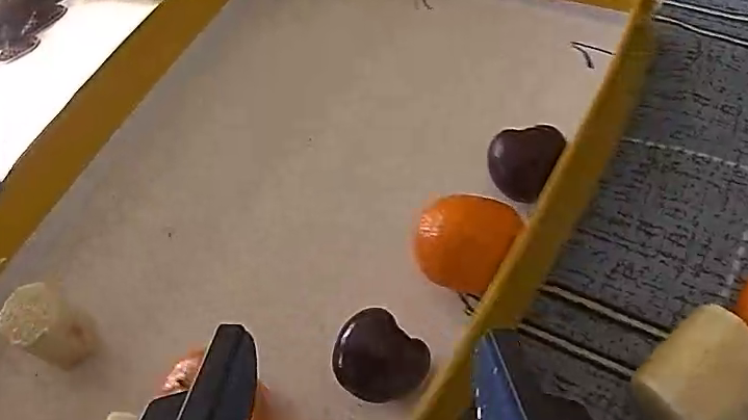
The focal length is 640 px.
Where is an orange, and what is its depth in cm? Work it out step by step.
Position in the image: (465, 236)
Endpoints: (439, 285), (483, 197)
Size in pixels = √((483 − 439)² + (285 − 197)²) = 98 px
Real size ≈ 3.1 cm
Distance from the camera = focal length × real size ÷ size in pixels = 640 × 3.1 ÷ 98 = 20.2 cm
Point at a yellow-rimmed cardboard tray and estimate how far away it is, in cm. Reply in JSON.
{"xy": [246, 165], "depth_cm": 28.1}
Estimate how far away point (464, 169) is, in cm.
24.2
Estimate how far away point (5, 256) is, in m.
0.280
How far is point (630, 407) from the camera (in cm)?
17.0
